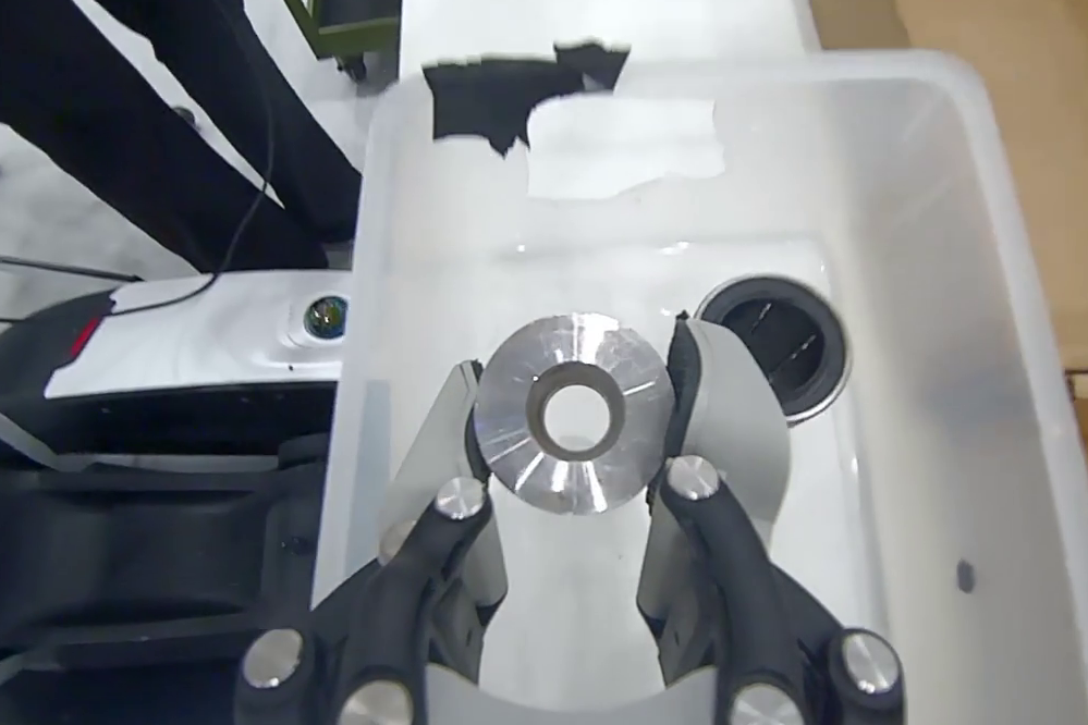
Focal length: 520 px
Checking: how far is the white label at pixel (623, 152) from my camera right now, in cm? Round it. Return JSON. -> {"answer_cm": 20}
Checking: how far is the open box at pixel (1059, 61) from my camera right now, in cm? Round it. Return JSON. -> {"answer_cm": 27}
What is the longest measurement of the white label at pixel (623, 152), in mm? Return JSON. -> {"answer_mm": 71}
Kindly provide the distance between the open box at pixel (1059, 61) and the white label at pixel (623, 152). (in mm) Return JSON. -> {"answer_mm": 276}
